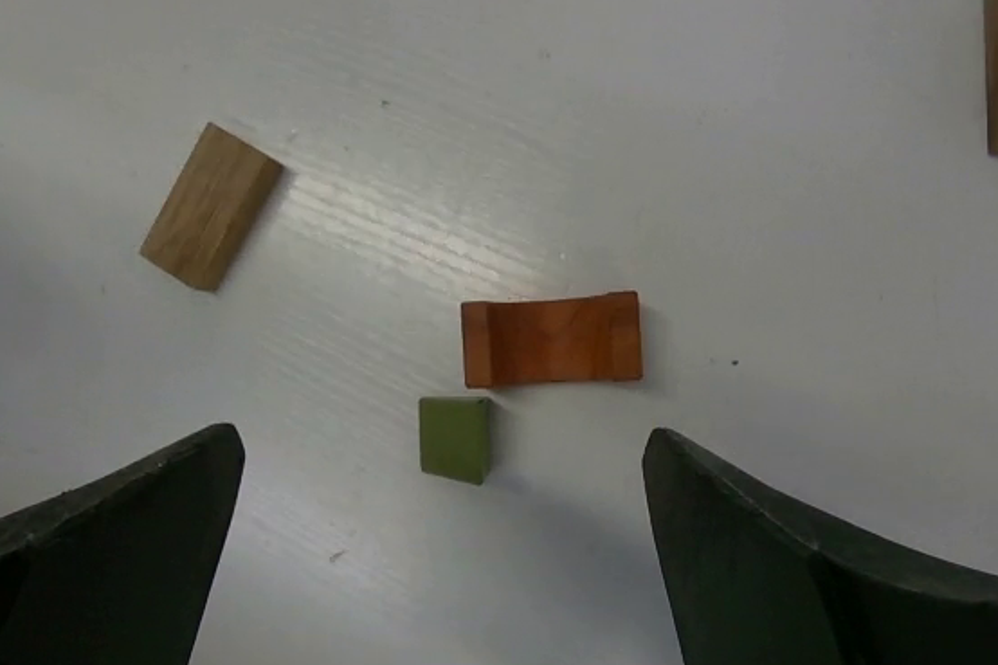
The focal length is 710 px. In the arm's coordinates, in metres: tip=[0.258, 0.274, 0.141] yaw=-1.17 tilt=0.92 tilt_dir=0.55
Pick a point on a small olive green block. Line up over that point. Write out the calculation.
Small olive green block: pixel (453, 422)
Going straight down, the gripper lands at: (515, 416)
Error right in the image ≈ -0.021 m
Error up in the image ≈ -0.002 m
Image right, in the arm's axes = (cos(yaw), sin(yaw)) = (cos(-1.17), sin(-1.17)) = (0.390, -0.921)
Image up, in the arm's axes = (-sin(yaw), cos(yaw)) = (0.921, 0.390)
Move = error right · image right + error up · image up = -0.021 · (0.390, -0.921) + (-0.002) · (0.921, 0.390) = (-0.010, 0.019) m
Target = tip + move = (0.258, 0.274) + (-0.010, 0.019) = (0.248, 0.293) m
Length of the move = √((-0.010)² + 0.019²) = 0.021 m
Lined up before moving (within 0.02 m)? 0.021 ≥ 0.02, so no
